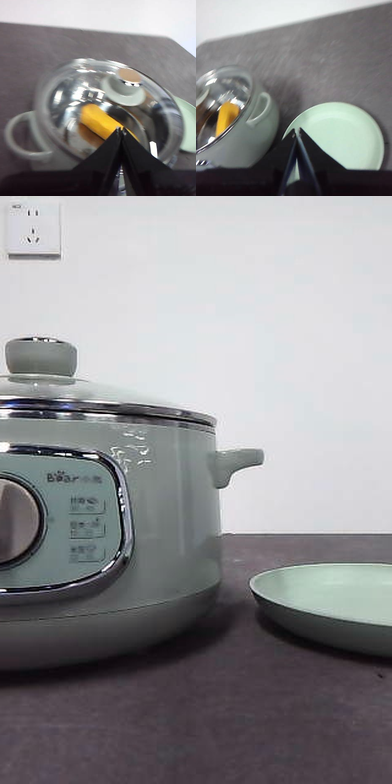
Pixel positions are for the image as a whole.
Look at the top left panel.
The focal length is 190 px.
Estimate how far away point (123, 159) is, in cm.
11.1
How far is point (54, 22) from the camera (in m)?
0.763
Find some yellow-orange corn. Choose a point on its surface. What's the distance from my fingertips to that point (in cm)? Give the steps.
Where the fingertips would meet: at (120, 133), depth ≈ 13.3 cm
Yellow-orange corn: at (99, 120), depth ≈ 35.7 cm
Forward = object depth - fingertip depth = 35.7 - 13.3 = 22.4 cm
Right of the fingertips ≈ -4.1 cm
Down from the fingertips ≈ 2.0 cm
Distance = √(forward² + right² + down²) = √(22.4² + (-4.1)² + 2.0²) = 22.9 cm
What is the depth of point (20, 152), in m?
0.220
